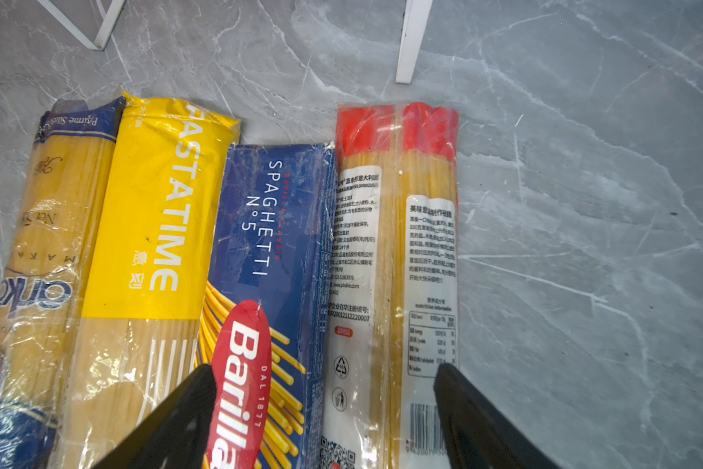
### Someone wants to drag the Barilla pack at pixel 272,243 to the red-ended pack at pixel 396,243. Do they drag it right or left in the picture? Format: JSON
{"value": "right"}

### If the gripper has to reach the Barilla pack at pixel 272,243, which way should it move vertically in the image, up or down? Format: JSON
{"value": "up"}

